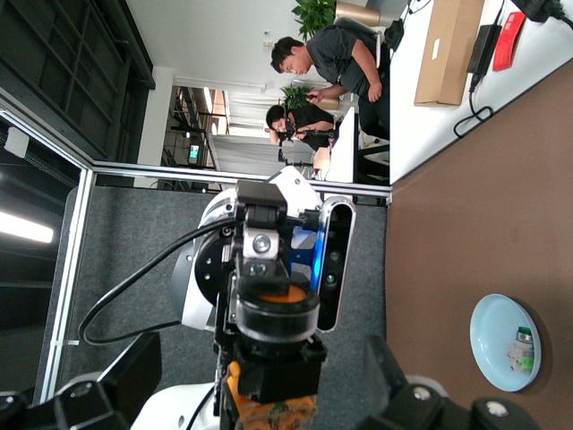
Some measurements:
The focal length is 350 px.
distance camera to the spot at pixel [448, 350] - 35.3 inches
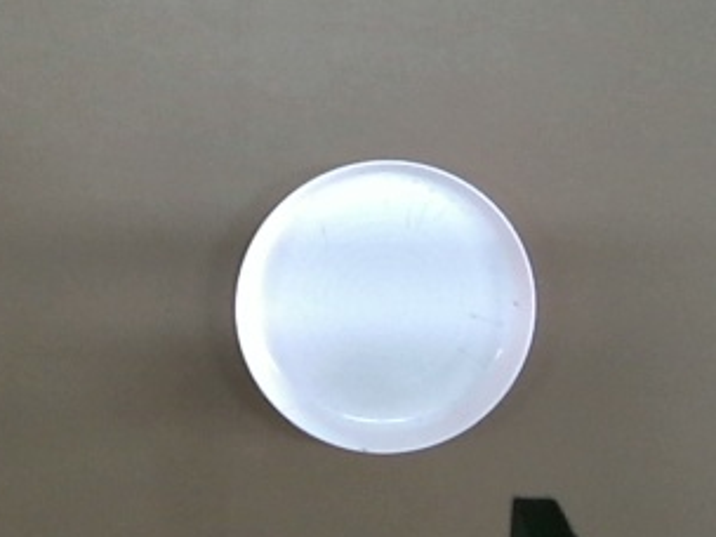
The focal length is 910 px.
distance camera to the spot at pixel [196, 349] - 23.1 inches
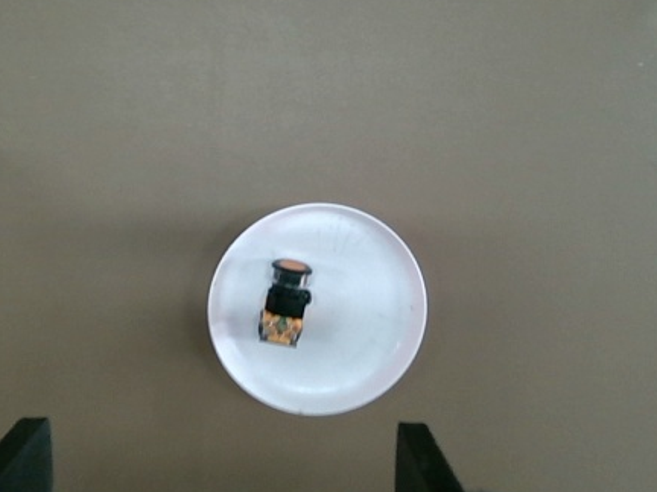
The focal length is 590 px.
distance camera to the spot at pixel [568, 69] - 20.0 inches
